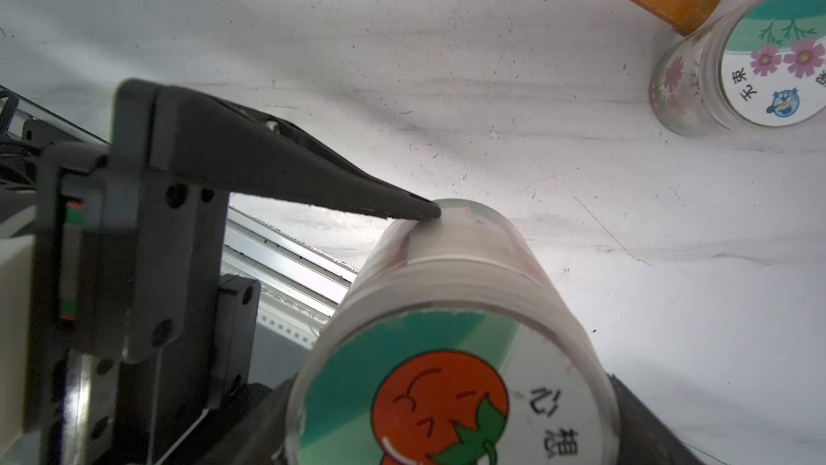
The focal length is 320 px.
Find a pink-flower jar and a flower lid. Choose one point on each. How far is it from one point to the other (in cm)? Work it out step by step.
Pink-flower jar: pixel (759, 70), depth ≈ 20.9 cm
Flower lid: pixel (788, 52), depth ≈ 20.5 cm
Difference in the image plane ≈ 1.8 cm
Depth difference = 20.9 − 20.5 = 0.4 cm
Total distance = √(difference in the image plane² + depth difference²) = √(1.8² + 0.4²) = 1.8 cm
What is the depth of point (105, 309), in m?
0.081
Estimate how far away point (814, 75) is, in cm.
20.5
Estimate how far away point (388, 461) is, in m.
0.075
